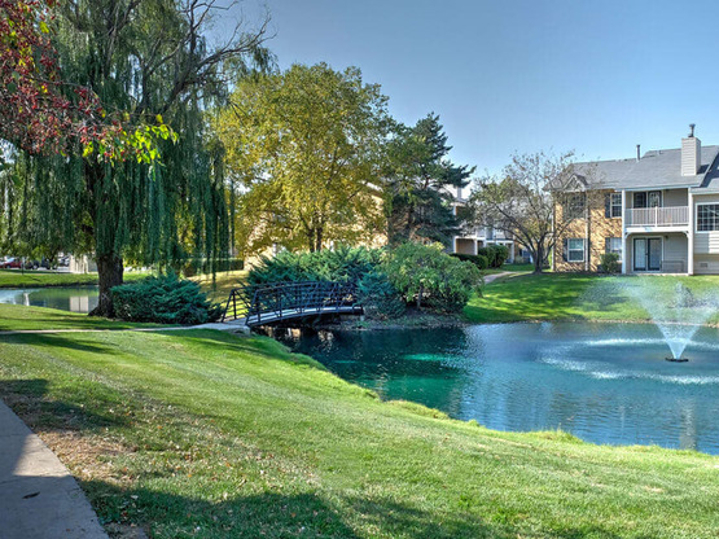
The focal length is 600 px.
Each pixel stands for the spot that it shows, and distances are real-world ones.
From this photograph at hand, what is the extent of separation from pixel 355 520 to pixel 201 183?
16.8 meters

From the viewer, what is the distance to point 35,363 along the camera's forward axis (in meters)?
9.18

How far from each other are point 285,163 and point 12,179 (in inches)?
697

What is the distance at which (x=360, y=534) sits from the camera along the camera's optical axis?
14.3 feet

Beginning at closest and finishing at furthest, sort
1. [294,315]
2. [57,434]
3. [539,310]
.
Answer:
[57,434] → [294,315] → [539,310]

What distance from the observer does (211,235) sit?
800 inches

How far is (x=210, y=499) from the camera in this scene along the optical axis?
15.3 ft

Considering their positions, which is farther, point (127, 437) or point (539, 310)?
point (539, 310)

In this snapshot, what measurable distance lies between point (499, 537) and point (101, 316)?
18.5 metres

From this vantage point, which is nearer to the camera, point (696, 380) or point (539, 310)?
point (696, 380)

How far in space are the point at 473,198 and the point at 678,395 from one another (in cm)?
3042

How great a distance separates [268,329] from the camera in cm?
2838

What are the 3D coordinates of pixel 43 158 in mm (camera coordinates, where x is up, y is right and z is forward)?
(3047, -8689, 16571)

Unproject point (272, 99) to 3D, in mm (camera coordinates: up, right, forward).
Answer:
(9318, -4741, 32718)

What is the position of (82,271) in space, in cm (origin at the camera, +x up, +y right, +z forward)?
(-19, -2746, 5965)

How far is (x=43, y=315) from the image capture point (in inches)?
788

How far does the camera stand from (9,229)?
1782cm

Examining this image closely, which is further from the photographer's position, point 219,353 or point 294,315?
point 294,315

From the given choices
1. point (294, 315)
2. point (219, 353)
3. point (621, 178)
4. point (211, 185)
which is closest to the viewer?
point (219, 353)

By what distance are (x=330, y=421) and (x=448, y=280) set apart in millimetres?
21389

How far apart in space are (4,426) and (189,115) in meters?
15.1

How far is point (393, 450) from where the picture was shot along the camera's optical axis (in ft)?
22.4

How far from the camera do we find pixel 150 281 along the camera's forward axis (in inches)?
773
